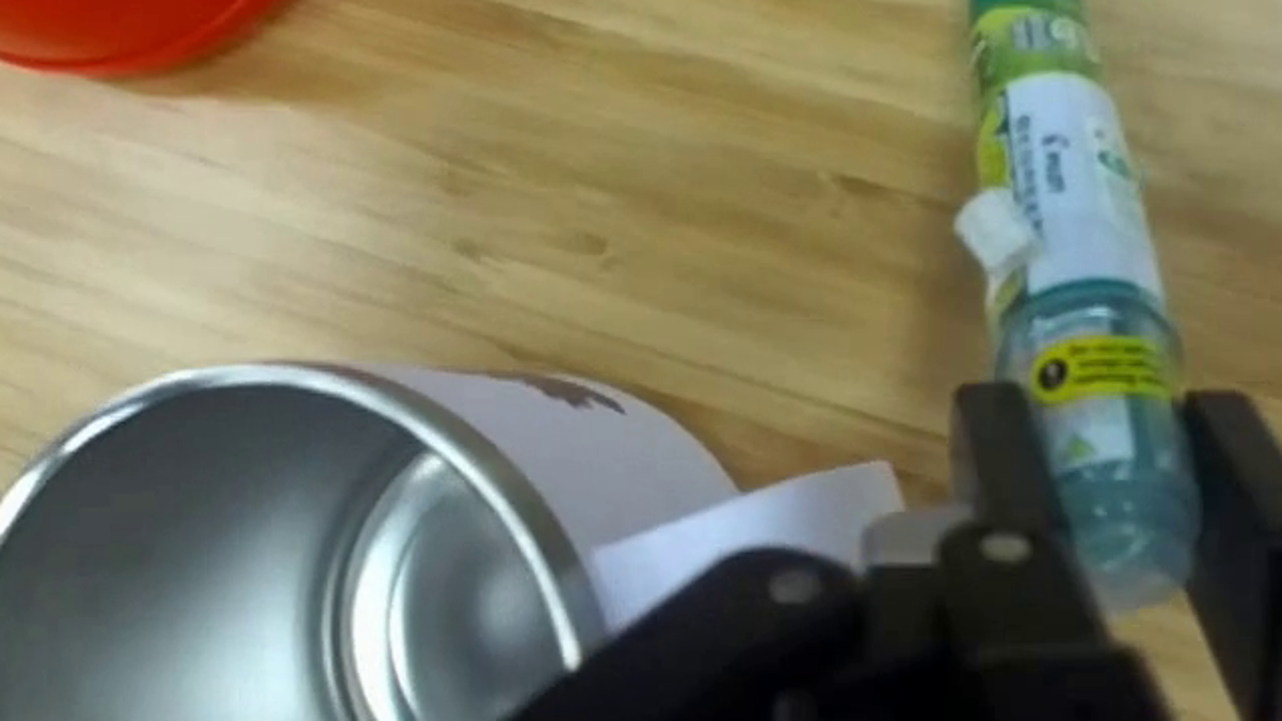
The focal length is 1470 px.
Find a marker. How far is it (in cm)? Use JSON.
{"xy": [1065, 165], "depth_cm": 19.0}
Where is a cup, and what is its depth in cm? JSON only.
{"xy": [149, 705], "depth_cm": 22.4}
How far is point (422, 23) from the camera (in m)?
0.280
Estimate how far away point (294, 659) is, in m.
0.259
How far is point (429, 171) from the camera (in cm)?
27.7
